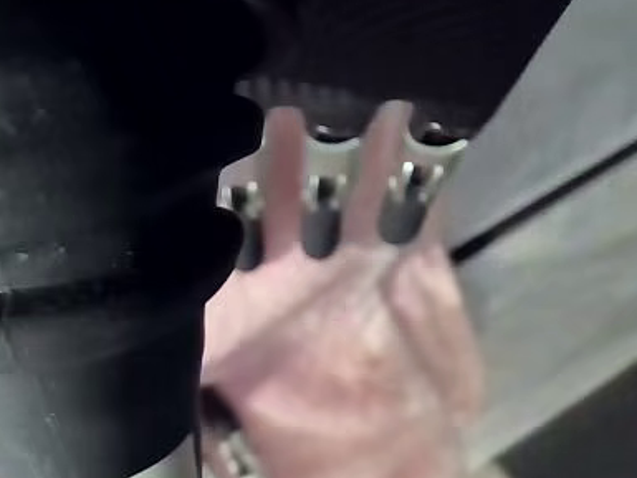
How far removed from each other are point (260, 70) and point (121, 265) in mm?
36

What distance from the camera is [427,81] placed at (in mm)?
87

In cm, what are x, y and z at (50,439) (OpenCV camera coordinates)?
(-3.5, 2.6, 6.0)

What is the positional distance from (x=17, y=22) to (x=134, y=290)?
27 millimetres

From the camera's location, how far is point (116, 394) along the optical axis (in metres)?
0.060

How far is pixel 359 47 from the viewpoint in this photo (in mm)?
80

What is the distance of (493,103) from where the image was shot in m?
0.093

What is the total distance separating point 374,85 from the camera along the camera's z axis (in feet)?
0.285

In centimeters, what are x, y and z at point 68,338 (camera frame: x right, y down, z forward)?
(-2.8, 1.1, 5.4)

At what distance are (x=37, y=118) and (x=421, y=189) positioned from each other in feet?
0.353

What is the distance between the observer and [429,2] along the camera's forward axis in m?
0.071

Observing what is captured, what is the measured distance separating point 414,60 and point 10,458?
8.2 centimetres

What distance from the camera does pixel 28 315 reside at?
0.170 feet

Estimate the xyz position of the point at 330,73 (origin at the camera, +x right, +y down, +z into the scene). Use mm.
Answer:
(2, -25, 83)

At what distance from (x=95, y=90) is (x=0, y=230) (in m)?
0.017

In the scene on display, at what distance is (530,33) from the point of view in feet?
0.255

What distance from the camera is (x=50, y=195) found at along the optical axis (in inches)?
1.96
